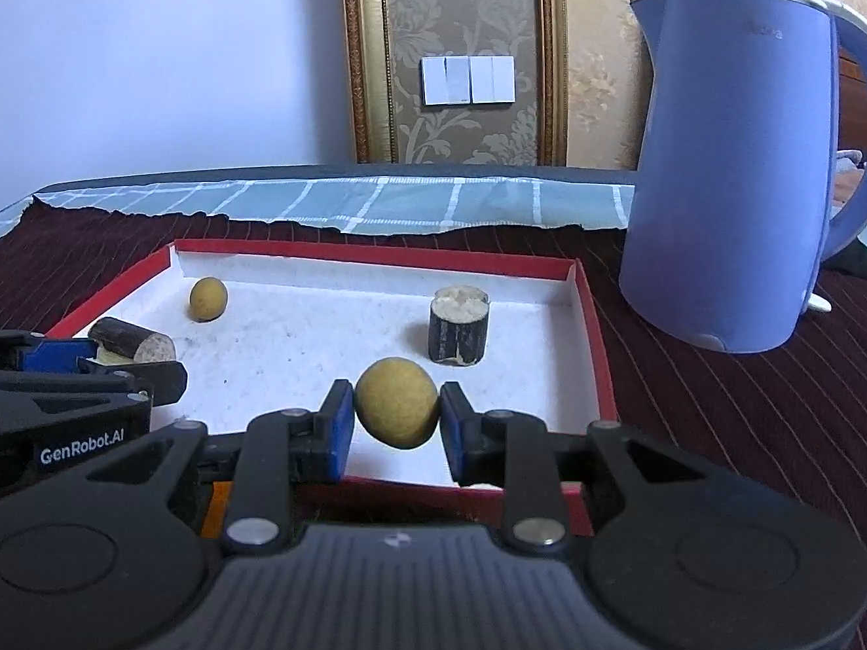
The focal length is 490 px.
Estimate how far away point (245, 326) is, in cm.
32.0
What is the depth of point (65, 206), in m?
0.65
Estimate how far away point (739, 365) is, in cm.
24.7
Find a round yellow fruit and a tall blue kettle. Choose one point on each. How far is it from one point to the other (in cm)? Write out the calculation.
Round yellow fruit: pixel (395, 396), depth ~ 13.4 cm
Tall blue kettle: pixel (730, 228), depth ~ 23.9 cm
Difference across the image ~ 20.6 cm
Depth difference = 23.9 - 13.4 = 10.5 cm
Straight-line distance = sqrt(difference across the image**2 + depth difference**2) = sqrt(20.6**2 + 10.5**2) = 23.1 cm
